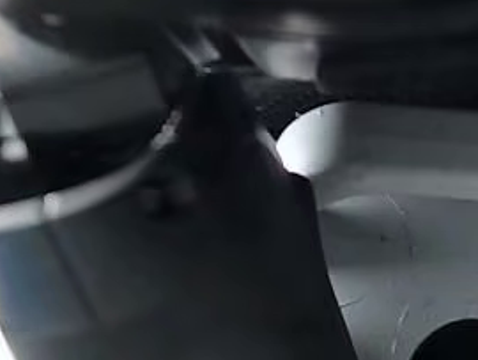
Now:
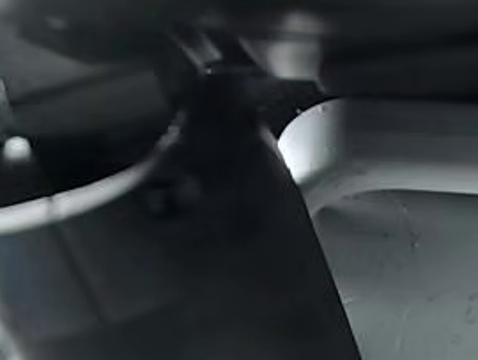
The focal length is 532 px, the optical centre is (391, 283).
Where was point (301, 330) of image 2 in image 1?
on the gripper
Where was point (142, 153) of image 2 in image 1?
on the gripper
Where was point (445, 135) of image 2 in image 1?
moved
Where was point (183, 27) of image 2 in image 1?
on the gripper
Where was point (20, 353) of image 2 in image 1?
on the gripper
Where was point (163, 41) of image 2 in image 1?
on the gripper
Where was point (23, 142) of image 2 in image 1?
on the gripper
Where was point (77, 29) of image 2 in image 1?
on the gripper
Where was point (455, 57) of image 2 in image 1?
on the gripper
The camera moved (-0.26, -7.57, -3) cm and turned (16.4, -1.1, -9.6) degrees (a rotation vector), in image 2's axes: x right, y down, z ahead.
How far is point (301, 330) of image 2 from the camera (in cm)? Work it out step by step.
In image 1: it moves with the camera, so can't triangulate
Estimated depth ~ 5.5 cm
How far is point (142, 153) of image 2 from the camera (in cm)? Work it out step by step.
In image 1: it moves with the camera, so can't triangulate
Estimated depth ~ 4.9 cm
